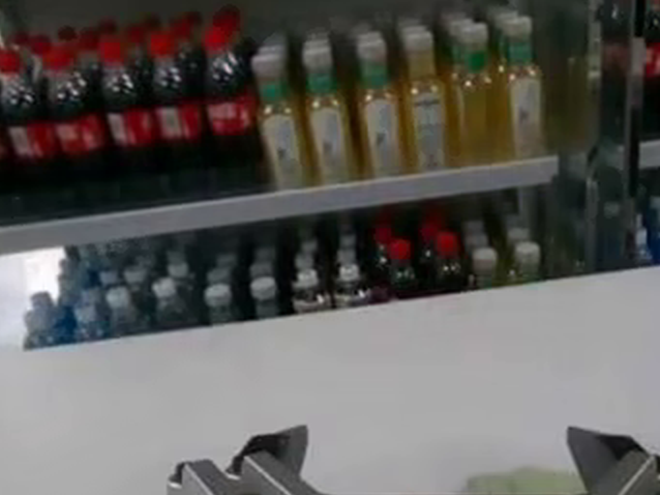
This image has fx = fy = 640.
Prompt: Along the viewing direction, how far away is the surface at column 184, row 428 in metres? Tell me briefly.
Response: 0.370 m or so.

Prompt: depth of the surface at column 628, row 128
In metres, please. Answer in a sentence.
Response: It's 0.831 m away.

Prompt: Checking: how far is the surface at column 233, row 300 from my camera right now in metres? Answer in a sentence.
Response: I'd estimate 1.087 m.

